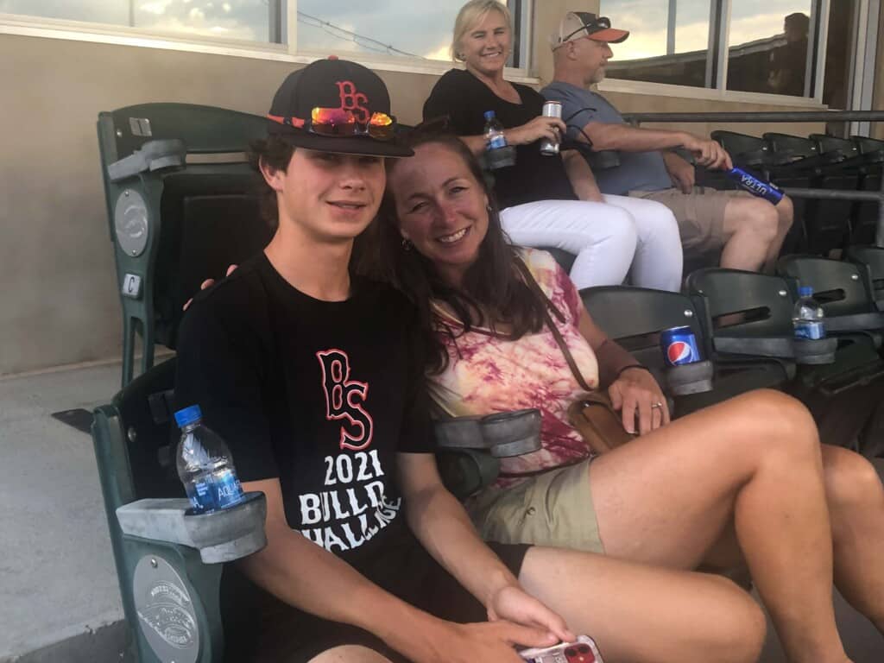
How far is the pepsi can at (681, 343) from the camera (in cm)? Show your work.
Endpoints: (676, 326), (684, 364)
Physical span ≈ 8.3 cm
Apparent span = √((684 − 676)² + (364 − 326)²) = 39 px
Focal length ≈ 910 px
Depth = focal length × physical span ÷ apparent span = 910 × 8.3 ÷ 39 = 193.7 cm
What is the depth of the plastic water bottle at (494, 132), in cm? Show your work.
Endpoints: (492, 110), (497, 149)
Physical span ≈ 12.1 cm
Apparent span = √((497 − 492)² + (149 − 110)²) = 39 px
Depth = focal length × physical span ÷ apparent span = 910 × 12.1 ÷ 39 = 282.3 cm
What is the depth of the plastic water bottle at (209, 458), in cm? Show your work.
Endpoints: (185, 407), (220, 510)
Physical span ≈ 13.2 cm
Apparent span = √((220 − 185)² + (510 − 407)²) = 109 px
Depth = focal length × physical span ÷ apparent span = 910 × 13.2 ÷ 109 = 110.2 cm
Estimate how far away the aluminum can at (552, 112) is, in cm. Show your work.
Endpoints: (552, 100), (549, 155)
Physical span ≈ 18.0 cm
Apparent span = √((552 − 549)² + (155 − 100)²) = 55 px
Depth = focal length × physical span ÷ apparent span = 910 × 18.0 ÷ 55 = 297.8 cm
